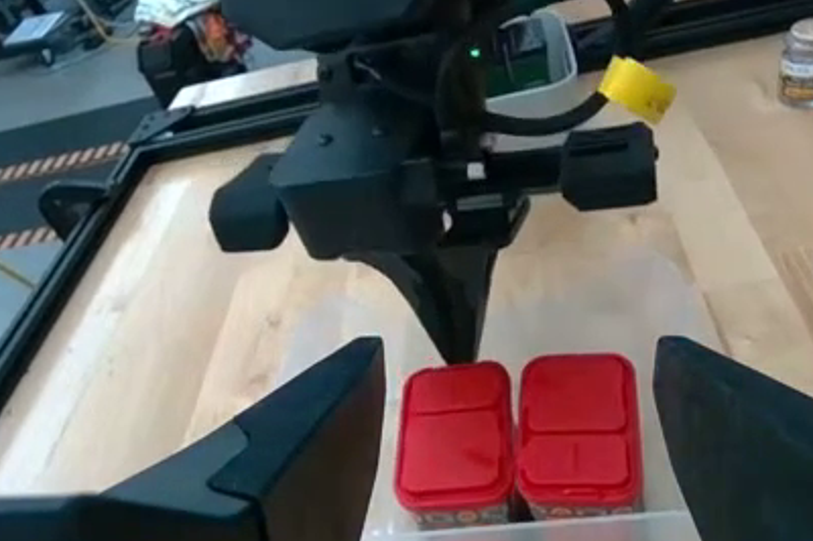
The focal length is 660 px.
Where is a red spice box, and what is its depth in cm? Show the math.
Pixel: (456, 409)
Edges: (454, 367), (454, 525)
Size in pixels = 525 − 367 = 158 px
Physical size ≈ 6.6 cm
Distance from the camera = focal length × physical size ÷ size in pixels = 660 × 6.6 ÷ 158 = 27.6 cm
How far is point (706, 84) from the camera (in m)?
0.573
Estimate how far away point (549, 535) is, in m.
0.249
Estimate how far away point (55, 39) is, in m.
3.847
